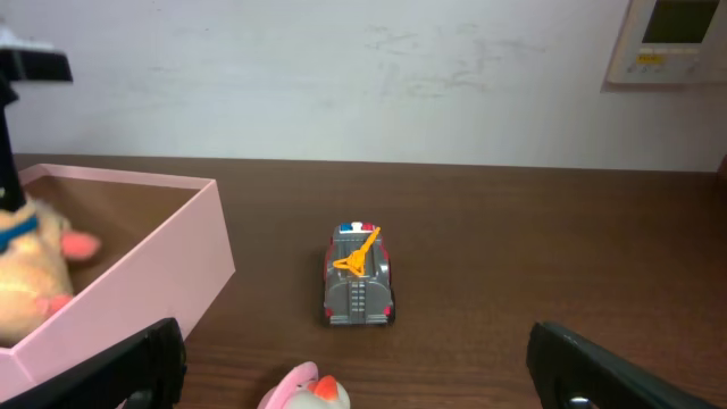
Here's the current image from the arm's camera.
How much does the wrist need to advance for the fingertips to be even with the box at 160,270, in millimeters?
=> 142 mm.
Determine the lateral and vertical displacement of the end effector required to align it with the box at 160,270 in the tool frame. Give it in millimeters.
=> 141 mm left and 80 mm down.
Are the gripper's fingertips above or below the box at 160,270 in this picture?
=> Below.
